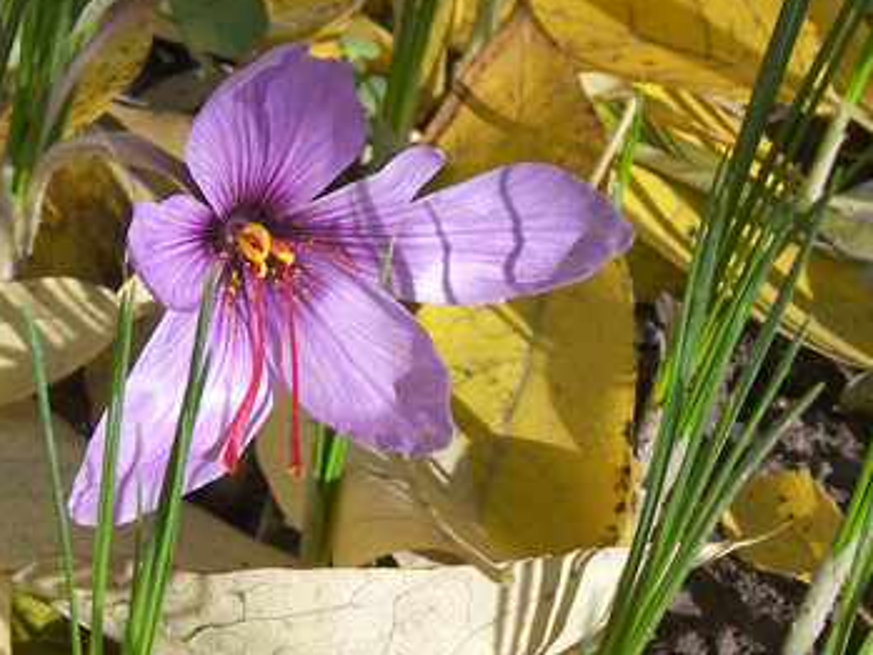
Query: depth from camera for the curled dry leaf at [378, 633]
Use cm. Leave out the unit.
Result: 40.2
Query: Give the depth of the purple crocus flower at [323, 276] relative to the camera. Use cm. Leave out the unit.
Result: 39.1
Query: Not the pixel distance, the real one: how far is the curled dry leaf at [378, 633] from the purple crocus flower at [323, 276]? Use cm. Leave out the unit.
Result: 5.3
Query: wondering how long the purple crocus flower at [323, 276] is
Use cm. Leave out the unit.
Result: 7.9
